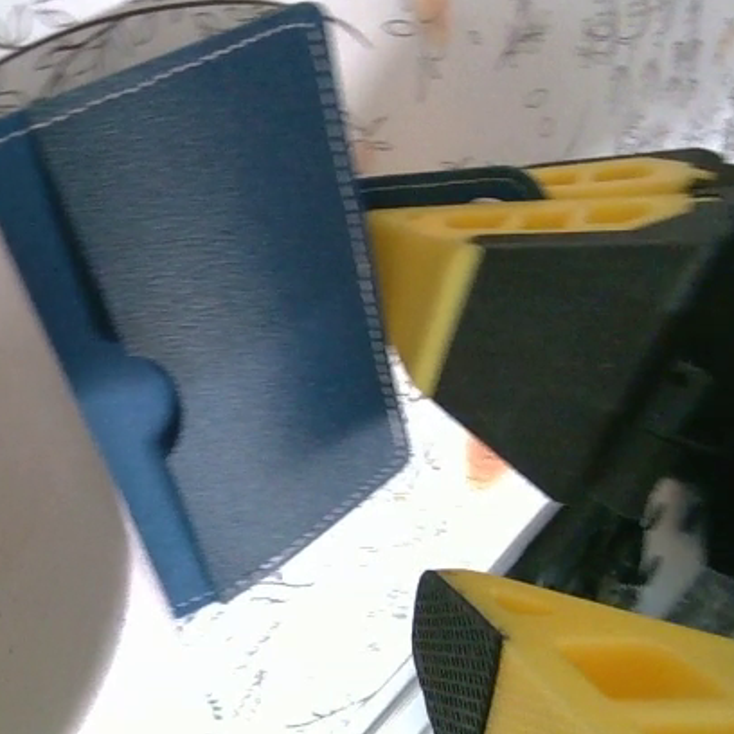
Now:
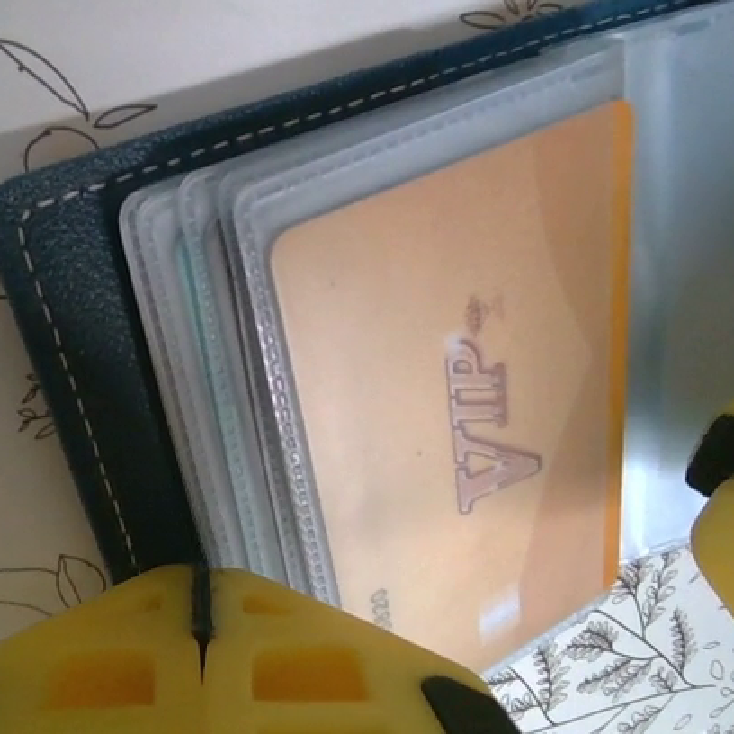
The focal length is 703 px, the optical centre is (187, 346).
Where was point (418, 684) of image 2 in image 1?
on the gripper
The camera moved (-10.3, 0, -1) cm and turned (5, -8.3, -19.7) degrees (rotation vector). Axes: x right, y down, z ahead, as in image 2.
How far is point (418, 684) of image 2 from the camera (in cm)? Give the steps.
Same point in image 1: it moves with the camera, so can't triangulate
Estimated depth ~ 6.2 cm
